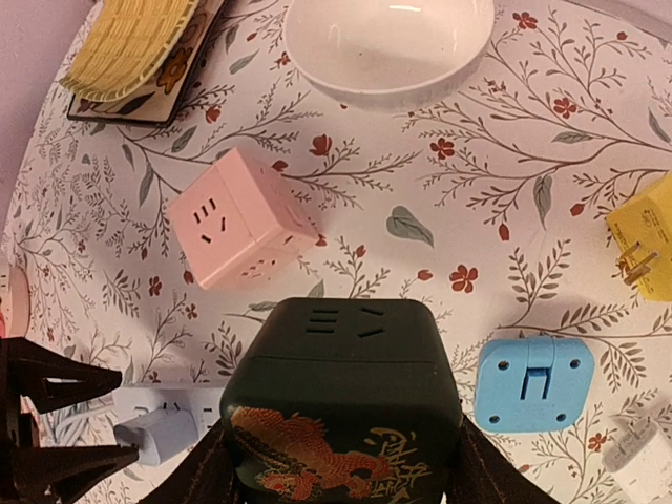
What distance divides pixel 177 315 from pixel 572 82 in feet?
1.10

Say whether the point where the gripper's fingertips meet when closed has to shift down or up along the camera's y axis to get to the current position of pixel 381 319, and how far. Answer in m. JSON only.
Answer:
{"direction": "up", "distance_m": 0.032}

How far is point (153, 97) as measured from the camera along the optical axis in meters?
0.28

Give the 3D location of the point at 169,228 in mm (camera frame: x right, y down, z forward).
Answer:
(-137, -17, 270)

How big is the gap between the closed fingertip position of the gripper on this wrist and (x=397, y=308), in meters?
0.04

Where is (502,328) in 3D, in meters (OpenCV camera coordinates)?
(0.096, 0.046, 0.190)

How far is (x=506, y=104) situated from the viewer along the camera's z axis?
0.658 feet

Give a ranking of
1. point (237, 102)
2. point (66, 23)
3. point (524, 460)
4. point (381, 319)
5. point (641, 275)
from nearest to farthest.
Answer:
1. point (381, 319)
2. point (641, 275)
3. point (524, 460)
4. point (237, 102)
5. point (66, 23)

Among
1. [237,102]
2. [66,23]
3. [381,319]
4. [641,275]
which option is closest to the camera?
[381,319]

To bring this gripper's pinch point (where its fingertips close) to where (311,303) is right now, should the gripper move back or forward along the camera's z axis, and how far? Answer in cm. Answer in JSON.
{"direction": "forward", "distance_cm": 1.9}

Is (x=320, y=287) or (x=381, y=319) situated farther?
(x=320, y=287)

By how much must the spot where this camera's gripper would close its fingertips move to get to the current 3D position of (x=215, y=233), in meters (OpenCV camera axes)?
(-0.067, -0.061, 0.091)

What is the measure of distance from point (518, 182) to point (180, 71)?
0.28 meters

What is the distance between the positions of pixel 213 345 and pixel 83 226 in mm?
211

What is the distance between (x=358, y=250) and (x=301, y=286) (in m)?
0.04

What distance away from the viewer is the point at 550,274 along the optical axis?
0.606 feet

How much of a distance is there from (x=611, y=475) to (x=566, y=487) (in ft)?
0.11

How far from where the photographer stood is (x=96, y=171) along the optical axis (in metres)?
0.32

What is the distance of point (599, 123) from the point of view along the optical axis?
0.591 feet

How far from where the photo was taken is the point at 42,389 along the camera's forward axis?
170 millimetres

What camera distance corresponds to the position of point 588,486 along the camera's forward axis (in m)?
0.16

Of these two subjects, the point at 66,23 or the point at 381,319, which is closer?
the point at 381,319

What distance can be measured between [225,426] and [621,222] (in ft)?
0.69

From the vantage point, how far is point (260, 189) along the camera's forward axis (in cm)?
18.1

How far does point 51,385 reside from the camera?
0.606 ft

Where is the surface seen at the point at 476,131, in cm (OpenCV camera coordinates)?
(8.7, -7.4, 20.6)
